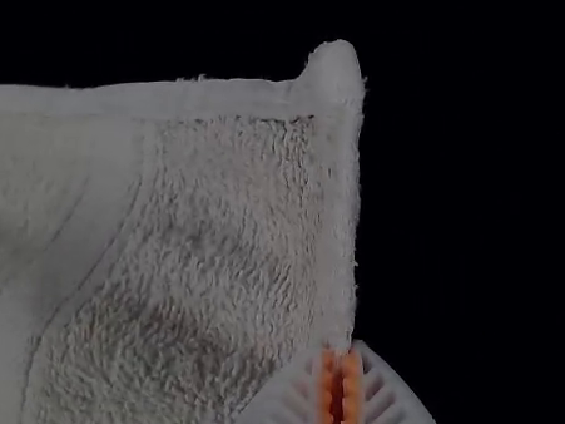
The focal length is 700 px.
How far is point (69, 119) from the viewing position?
0.18 metres

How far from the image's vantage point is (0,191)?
182mm

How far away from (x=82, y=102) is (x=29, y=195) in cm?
3.0

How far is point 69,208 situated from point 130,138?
25 millimetres

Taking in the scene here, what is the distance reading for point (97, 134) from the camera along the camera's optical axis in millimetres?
180

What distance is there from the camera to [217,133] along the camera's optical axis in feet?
0.55

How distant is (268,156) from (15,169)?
0.08 m

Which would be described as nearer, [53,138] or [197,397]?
[197,397]

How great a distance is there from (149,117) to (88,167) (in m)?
0.02

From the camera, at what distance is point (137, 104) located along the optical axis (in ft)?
0.59

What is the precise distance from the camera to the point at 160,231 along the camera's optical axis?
0.17 m

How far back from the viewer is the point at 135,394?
0.15 meters

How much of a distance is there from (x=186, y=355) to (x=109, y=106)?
7.3cm

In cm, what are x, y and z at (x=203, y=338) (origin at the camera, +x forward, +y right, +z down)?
(15.3, -1.8, 2.8)

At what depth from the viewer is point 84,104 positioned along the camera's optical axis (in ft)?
0.61

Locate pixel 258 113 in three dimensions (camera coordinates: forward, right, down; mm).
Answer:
(167, -6, -24)

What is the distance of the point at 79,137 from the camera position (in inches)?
7.14

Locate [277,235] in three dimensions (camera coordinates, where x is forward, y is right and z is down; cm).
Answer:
(15.6, -0.1, 0.5)

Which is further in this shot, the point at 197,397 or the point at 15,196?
the point at 15,196

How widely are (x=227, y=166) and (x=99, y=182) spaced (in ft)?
0.12
